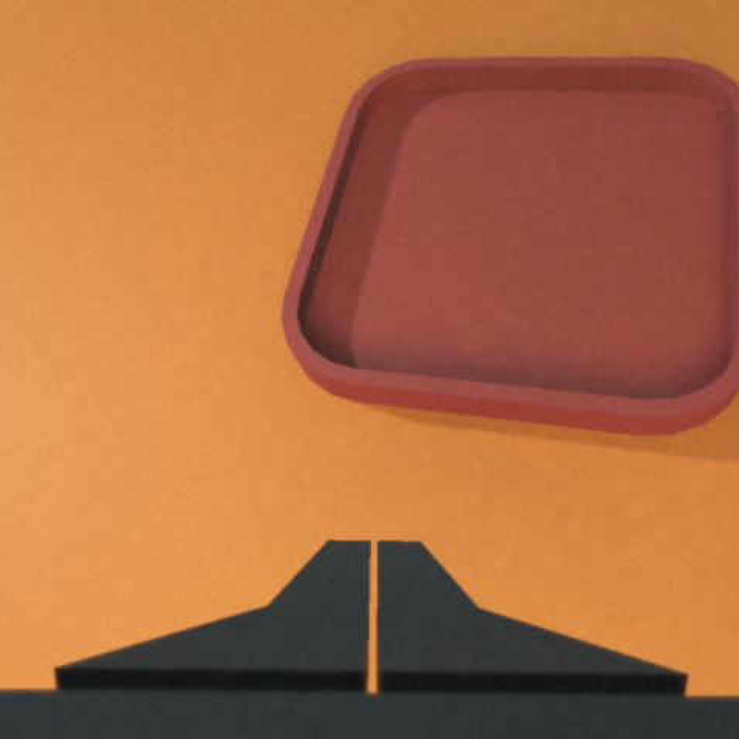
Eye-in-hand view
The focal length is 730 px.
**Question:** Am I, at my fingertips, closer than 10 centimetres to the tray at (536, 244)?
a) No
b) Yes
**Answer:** a) No

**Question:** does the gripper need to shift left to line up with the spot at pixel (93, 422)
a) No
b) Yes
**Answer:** b) Yes

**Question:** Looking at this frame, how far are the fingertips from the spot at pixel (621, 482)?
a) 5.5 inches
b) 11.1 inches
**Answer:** a) 5.5 inches

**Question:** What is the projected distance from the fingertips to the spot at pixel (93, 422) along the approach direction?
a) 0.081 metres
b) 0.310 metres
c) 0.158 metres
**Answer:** c) 0.158 metres

